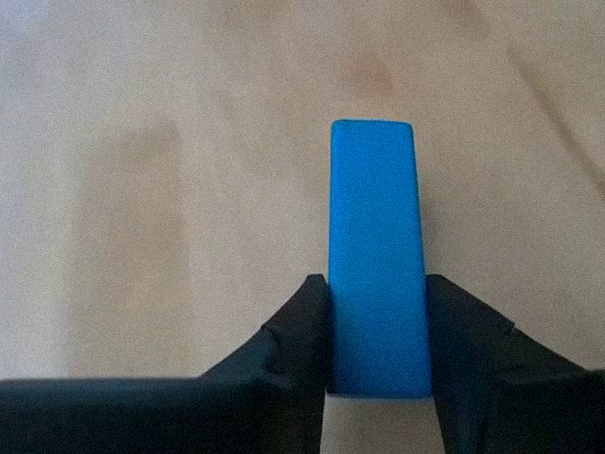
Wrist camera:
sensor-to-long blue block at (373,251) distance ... 10.2 centimetres
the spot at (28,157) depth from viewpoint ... 18.9 centimetres
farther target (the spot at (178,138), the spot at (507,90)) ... the spot at (178,138)
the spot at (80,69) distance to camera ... 21.1 centimetres
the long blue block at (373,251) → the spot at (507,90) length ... 9.4 centimetres
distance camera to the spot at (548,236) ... 12.0 centimetres
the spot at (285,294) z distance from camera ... 13.2 centimetres
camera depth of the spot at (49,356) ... 14.1 centimetres
